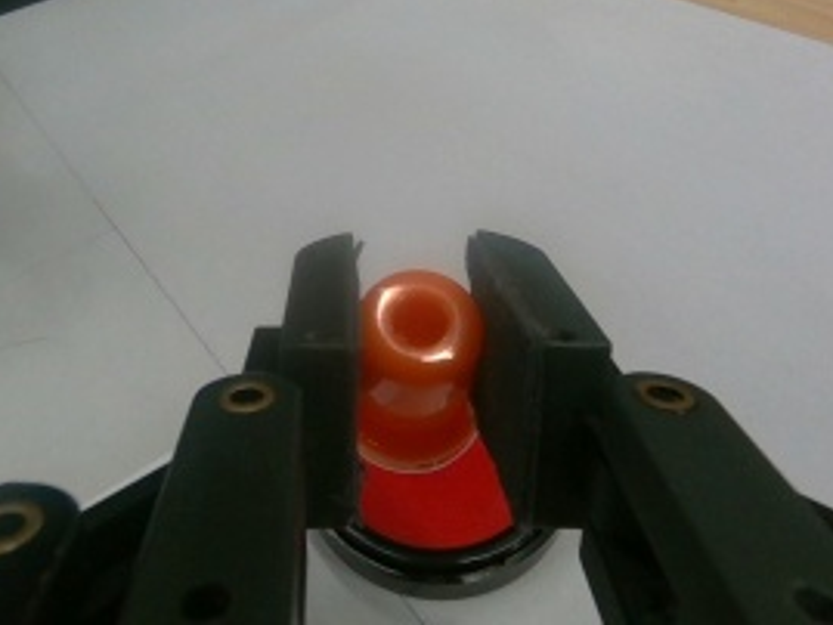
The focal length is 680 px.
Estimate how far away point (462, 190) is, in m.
0.254
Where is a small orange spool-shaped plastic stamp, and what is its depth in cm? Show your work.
Pixel: (422, 323)
Edges: (417, 472), (424, 274)
Apparent size = sqrt((424 - 417)**2 + (472 - 274)**2) = 198 px
Physical size ~ 2.8 cm
Distance from the camera = focal length * physical size / apparent size = 680 * 2.8 / 198 = 9.6 cm
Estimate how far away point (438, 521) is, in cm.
15.2
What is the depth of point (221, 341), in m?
0.213
